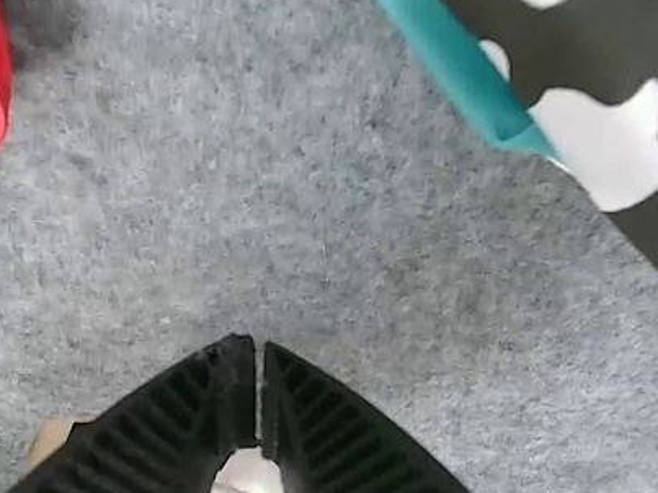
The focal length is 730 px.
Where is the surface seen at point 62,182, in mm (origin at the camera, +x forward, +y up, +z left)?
(193, 17, 71)

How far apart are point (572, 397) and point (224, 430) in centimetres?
14.3

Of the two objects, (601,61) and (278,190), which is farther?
(278,190)

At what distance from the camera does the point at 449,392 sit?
23.0 cm

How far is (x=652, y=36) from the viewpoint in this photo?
0.100 metres

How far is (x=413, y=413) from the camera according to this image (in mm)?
237

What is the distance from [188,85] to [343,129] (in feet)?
0.129

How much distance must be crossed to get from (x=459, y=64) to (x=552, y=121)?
28 millimetres

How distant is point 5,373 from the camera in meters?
0.236

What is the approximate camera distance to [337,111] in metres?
0.179

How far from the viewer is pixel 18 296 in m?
0.217

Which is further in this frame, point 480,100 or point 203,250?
point 203,250

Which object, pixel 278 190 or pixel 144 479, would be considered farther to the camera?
pixel 278 190

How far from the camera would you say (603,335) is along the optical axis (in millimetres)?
214

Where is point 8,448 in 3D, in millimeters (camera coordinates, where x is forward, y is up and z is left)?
(257, -71, 112)

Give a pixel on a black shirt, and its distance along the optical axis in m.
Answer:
[652,28], 0.100 m

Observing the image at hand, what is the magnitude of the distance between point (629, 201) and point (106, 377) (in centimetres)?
17.5

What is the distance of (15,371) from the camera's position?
0.770 feet
